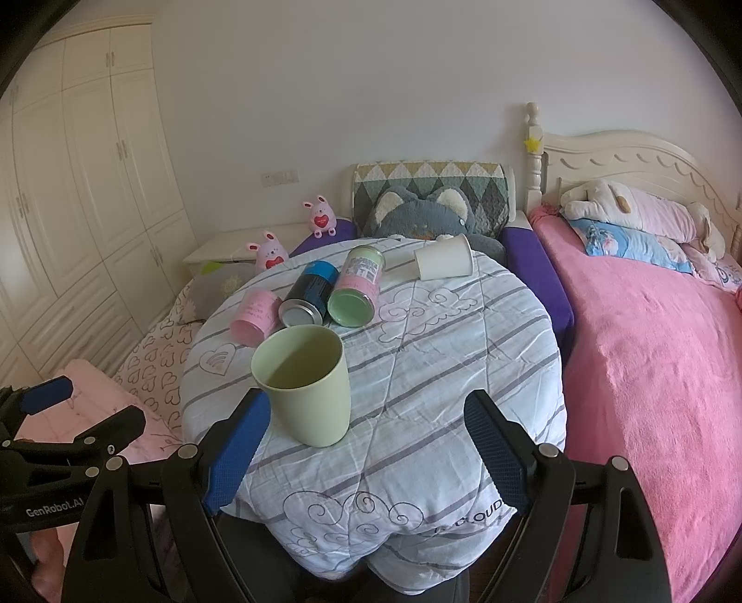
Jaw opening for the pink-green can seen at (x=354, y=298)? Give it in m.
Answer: Around 0.06 metres, I'd say.
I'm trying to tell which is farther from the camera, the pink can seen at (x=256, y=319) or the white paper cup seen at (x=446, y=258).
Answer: The farther one is the white paper cup.
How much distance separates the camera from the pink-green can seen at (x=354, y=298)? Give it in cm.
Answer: That's 37 centimetres.
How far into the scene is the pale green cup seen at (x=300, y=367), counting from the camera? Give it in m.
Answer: Maybe 0.27 metres.
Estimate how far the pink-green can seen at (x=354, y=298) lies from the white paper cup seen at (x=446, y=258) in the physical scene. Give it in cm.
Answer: ~17 centimetres
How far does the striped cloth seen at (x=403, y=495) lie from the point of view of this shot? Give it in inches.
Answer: Maybe 8 inches.
